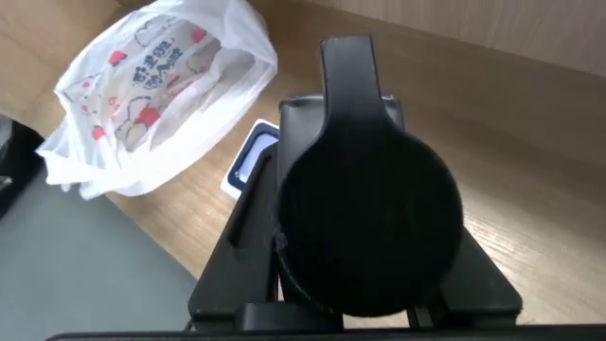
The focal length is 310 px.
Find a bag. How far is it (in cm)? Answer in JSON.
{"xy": [158, 88], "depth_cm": 54.1}
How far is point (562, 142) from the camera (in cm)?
36.3
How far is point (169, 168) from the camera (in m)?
0.420
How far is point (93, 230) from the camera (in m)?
1.414
